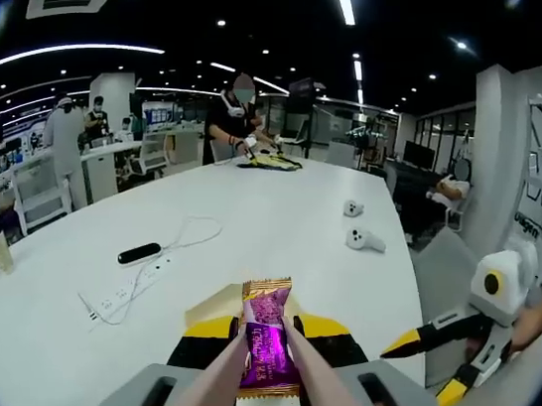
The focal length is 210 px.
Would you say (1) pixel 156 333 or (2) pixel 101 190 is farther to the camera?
(2) pixel 101 190

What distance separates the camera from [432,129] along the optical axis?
416.6cm

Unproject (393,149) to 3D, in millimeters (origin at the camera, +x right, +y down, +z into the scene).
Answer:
(3512, -1586, 5160)

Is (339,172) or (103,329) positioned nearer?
(103,329)

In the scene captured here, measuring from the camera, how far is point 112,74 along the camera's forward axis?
3252 mm

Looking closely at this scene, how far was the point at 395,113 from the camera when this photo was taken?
4978 mm

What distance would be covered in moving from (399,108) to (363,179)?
5.311 metres

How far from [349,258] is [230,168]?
97.5 cm

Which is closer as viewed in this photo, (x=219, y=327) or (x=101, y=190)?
(x=219, y=327)

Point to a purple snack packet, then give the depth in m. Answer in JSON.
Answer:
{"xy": [265, 343], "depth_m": 0.084}

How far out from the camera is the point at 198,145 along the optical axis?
4515mm

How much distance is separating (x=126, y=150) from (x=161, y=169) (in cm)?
62.7

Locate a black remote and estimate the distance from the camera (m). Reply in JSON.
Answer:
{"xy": [140, 254], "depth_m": 0.428}

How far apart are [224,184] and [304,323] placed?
94.6 cm

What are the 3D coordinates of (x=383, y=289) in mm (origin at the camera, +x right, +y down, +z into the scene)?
(272, 200, 419)

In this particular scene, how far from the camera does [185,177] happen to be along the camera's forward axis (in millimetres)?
1058

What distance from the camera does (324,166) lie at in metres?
1.689

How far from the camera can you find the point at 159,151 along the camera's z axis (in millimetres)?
2639

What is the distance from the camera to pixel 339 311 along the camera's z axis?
1.178ft
